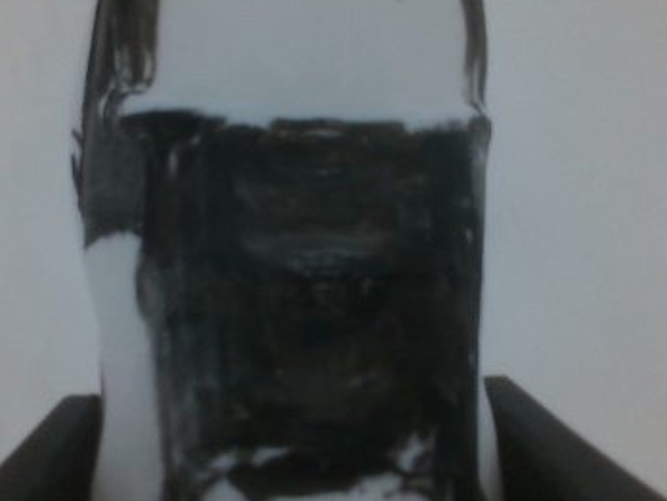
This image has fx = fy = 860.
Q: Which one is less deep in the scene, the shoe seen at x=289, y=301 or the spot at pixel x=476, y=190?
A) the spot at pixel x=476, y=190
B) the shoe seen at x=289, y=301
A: B) the shoe seen at x=289, y=301
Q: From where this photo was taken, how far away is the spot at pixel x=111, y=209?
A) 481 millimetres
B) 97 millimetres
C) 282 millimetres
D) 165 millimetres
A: B) 97 millimetres
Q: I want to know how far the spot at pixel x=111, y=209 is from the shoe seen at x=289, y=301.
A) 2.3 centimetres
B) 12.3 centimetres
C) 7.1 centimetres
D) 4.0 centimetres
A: A) 2.3 centimetres
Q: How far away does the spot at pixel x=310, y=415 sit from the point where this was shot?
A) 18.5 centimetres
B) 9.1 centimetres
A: B) 9.1 centimetres
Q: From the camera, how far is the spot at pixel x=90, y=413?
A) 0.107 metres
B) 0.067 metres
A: A) 0.107 metres
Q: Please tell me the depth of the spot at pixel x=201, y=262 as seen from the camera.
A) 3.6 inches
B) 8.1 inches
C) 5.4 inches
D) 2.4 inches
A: A) 3.6 inches
